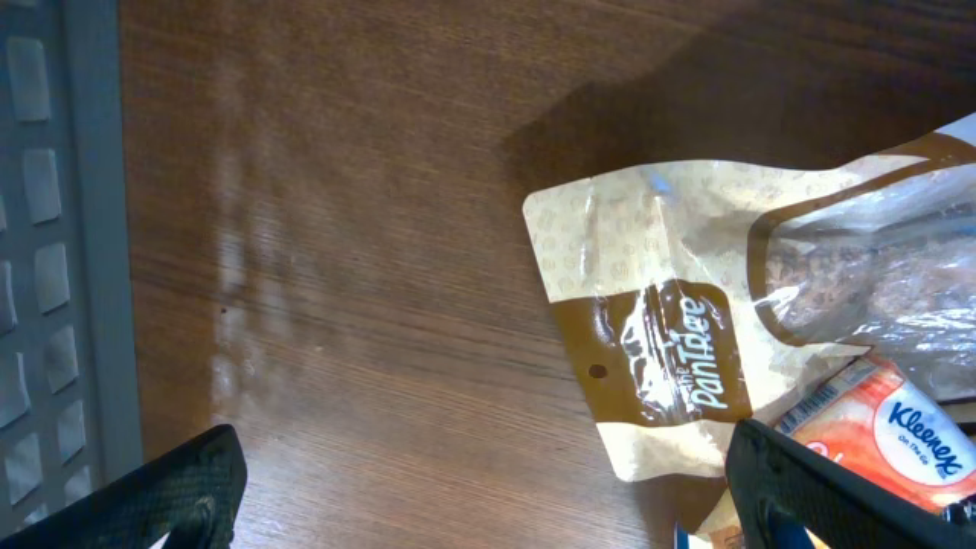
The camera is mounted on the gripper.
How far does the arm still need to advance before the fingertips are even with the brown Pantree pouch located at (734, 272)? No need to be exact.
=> 9 cm
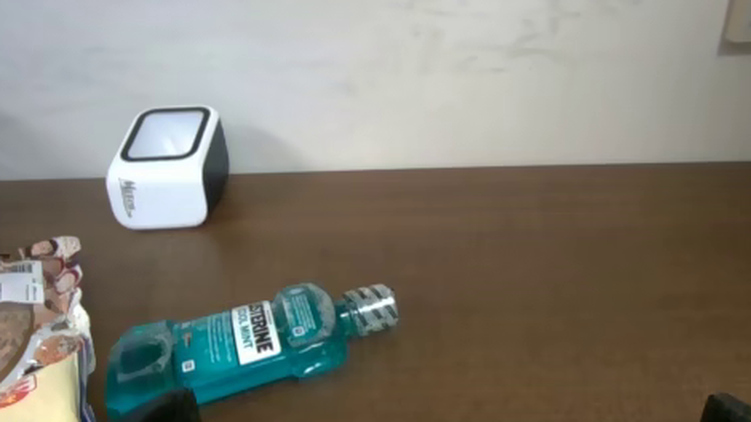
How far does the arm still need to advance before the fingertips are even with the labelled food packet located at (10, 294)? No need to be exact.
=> 23 cm
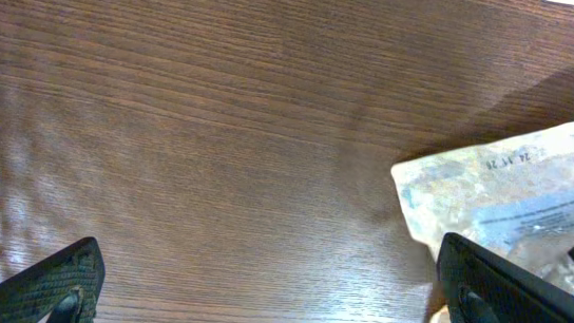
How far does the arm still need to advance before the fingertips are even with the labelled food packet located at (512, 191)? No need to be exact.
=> 13 cm
